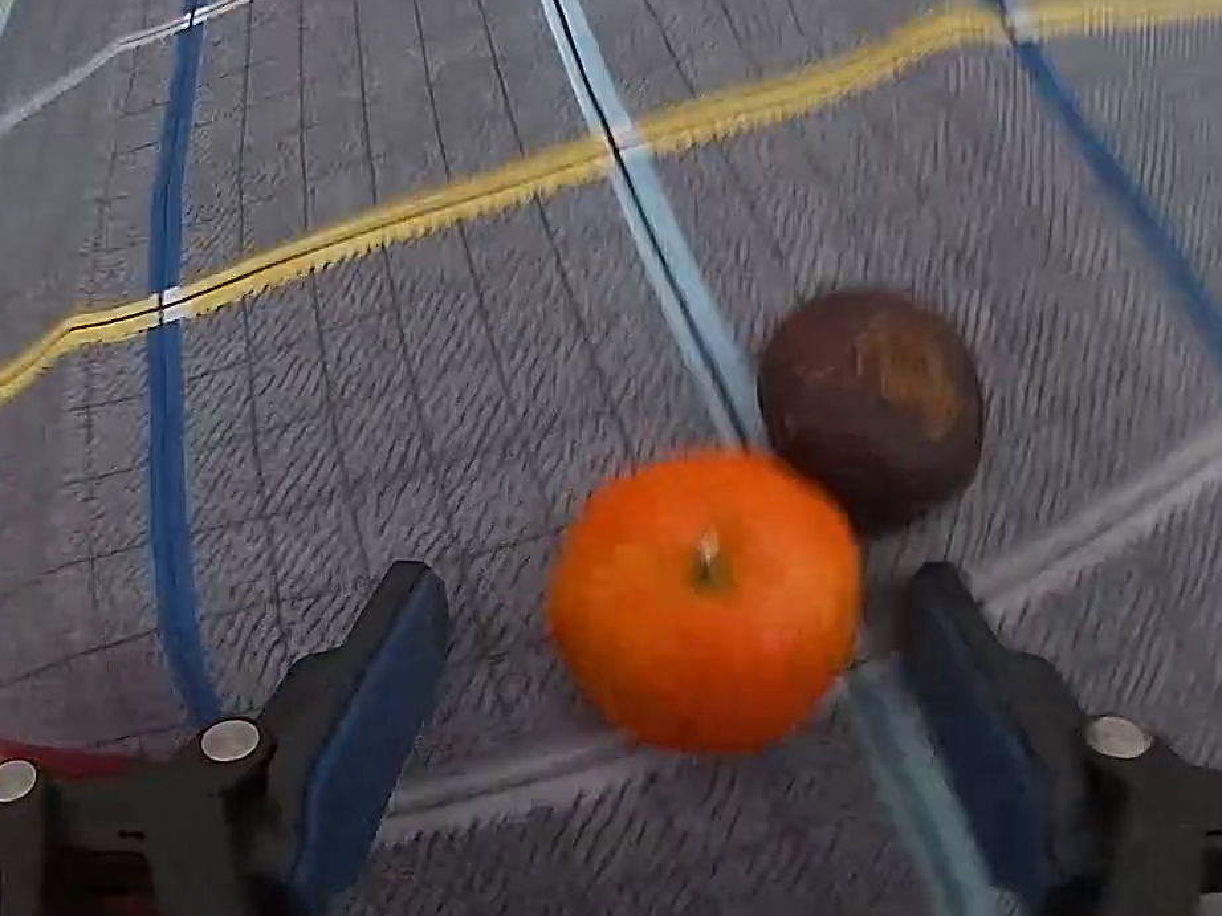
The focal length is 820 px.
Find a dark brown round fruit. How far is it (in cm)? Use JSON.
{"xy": [872, 408], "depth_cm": 11.1}
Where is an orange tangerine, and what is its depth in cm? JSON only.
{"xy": [709, 601], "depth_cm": 9.2}
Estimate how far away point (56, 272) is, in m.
0.157
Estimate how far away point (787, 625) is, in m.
0.093
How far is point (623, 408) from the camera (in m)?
0.138
